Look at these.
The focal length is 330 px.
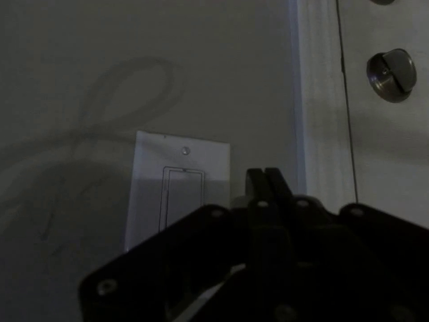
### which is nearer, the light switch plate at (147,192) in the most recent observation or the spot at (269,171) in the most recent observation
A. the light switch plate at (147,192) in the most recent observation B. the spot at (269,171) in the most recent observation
B

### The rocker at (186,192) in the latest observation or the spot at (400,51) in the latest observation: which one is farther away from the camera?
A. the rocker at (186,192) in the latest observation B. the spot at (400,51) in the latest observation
B

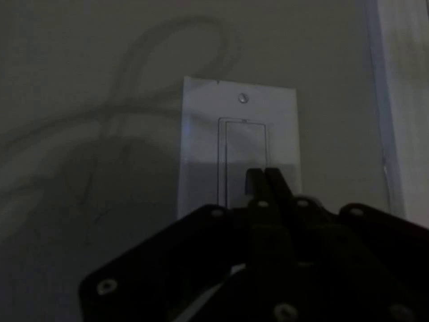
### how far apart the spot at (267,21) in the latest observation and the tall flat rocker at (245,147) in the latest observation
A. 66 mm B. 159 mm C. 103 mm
C

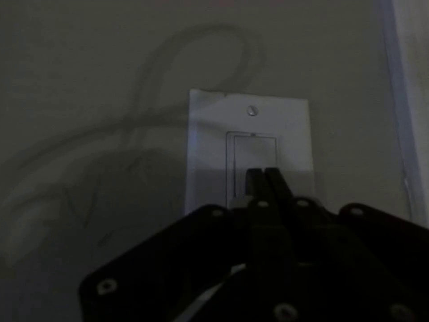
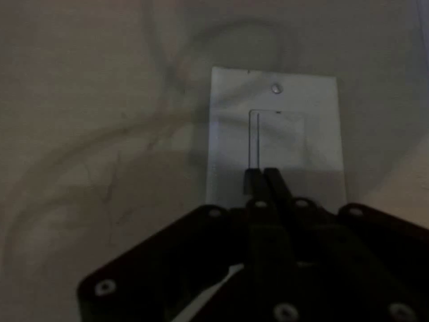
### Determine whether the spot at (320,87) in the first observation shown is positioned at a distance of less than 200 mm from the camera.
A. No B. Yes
A

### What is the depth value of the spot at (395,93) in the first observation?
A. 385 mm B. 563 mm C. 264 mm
A

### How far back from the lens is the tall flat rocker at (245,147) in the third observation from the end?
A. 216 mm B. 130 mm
A

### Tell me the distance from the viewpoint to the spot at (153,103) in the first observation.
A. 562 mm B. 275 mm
B

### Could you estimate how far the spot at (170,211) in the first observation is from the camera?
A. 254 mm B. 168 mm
A

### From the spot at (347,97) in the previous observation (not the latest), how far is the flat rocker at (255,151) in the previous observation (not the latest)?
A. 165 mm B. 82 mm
B

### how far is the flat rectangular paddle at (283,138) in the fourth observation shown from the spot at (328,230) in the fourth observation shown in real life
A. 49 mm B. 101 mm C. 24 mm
B

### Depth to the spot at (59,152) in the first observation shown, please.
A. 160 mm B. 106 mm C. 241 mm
C

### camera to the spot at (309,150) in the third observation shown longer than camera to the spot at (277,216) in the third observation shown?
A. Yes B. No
A

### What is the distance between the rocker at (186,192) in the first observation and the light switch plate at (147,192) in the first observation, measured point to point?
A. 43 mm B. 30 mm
B

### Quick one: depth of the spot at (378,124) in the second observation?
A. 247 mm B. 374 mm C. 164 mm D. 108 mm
A

